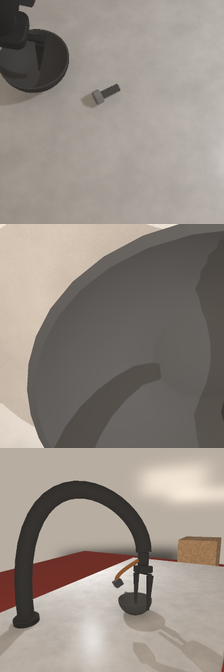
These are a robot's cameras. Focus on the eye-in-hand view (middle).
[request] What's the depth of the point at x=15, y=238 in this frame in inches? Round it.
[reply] 5
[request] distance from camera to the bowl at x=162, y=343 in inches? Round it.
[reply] 5
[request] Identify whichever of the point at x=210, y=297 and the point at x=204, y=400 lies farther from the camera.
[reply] point at x=204, y=400
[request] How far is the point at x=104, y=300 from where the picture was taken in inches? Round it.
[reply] 4
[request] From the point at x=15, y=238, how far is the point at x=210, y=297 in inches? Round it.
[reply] 4
